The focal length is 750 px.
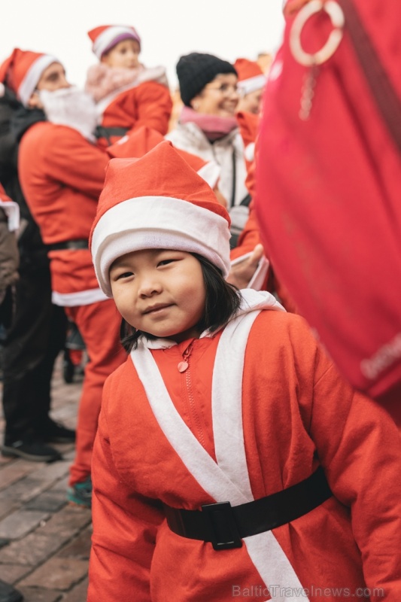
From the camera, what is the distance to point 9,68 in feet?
14.9

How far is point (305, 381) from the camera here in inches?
63.6

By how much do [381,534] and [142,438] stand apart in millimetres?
564

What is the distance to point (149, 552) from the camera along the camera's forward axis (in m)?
1.89

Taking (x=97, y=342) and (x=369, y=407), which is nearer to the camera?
(x=369, y=407)

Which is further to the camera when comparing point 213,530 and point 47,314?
point 47,314

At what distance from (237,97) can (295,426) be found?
2700 millimetres

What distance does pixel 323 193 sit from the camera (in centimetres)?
85

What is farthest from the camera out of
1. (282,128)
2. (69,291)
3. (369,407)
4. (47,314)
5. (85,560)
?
(47,314)

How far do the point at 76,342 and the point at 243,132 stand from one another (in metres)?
3.69

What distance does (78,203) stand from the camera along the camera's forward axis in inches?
155

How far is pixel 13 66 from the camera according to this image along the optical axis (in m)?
4.43

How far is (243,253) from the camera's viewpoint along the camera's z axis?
2732 mm

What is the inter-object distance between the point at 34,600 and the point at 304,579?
1745 millimetres

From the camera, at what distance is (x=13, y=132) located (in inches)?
166

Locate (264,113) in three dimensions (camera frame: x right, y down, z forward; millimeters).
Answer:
(78, -230, 919)

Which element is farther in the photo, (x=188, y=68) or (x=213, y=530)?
(x=188, y=68)

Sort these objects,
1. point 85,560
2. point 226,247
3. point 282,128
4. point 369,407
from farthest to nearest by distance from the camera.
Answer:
point 85,560 > point 226,247 > point 369,407 > point 282,128

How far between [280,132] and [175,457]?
0.97 metres

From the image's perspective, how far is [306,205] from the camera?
0.86 m

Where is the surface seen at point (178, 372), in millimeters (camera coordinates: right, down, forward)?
(-51, 166, 1740)

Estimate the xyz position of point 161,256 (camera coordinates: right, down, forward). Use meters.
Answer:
(-0.09, -0.10, 1.76)

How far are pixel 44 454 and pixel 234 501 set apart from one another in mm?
3270
